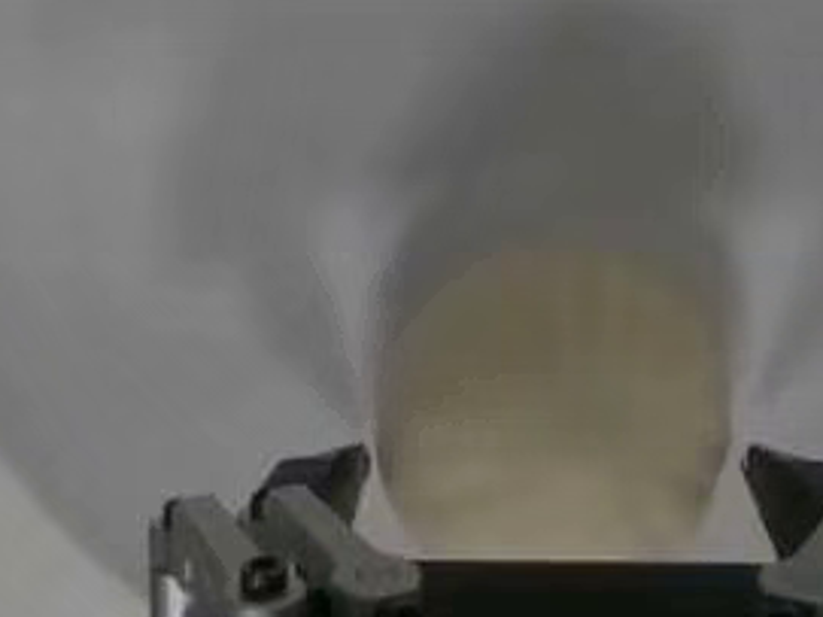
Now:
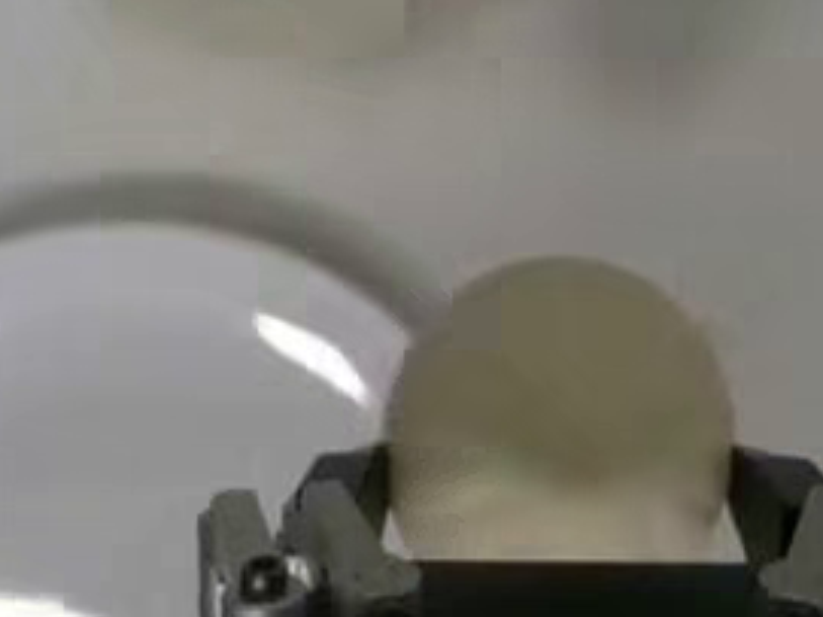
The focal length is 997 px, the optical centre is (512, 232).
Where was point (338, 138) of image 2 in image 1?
out of view
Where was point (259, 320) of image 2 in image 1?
out of view
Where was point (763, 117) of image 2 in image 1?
out of view
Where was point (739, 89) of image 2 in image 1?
out of view
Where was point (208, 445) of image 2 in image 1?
out of view
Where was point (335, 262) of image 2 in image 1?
out of view
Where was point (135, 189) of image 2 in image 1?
out of view
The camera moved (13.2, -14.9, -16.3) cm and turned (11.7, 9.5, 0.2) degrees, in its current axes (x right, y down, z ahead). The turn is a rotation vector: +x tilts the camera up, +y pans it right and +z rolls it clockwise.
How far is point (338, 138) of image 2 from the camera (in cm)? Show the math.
Match in image 1: out of view, so can't triangulate
Depth by eye ≈ 44.8 cm
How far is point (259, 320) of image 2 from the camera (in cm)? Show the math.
Match in image 1: out of view, so can't triangulate
Depth by eye ≈ 41.9 cm
